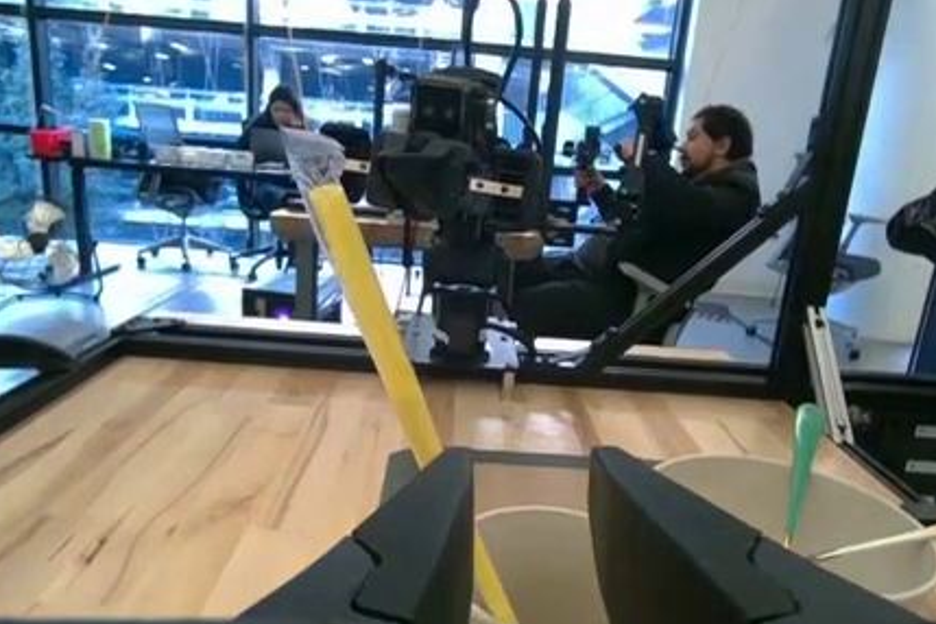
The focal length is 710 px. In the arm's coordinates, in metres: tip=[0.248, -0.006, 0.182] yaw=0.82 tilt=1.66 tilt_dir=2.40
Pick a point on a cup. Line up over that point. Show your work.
Cup: pixel (531, 583)
Spot straight below the gripper: below the image
Offset right in the image ≈ 0.017 m
Offset up in the image ≈ 0.158 m
Image right, in the arm's axes = (cos(yaw), sin(yaw)) = (cos(0.82), sin(0.82)) = (0.682, 0.731)
Image up, in the arm's axes = (-sin(yaw), cos(yaw)) = (-0.731, 0.682)
Move = offset right × image right + offset up × image up = 0.017 × (0.682, 0.731) + 0.158 × (-0.731, 0.682) = (-0.104, 0.120) m
Goal = tip + move = (0.248, -0.006) + (-0.104, 0.120) = (0.144, 0.114) m
Length of the move = √((-0.104)² + 0.120²) = 0.159 m
Lined up before the move (within 0.02 m)? 0.159 ≥ 0.02, so no
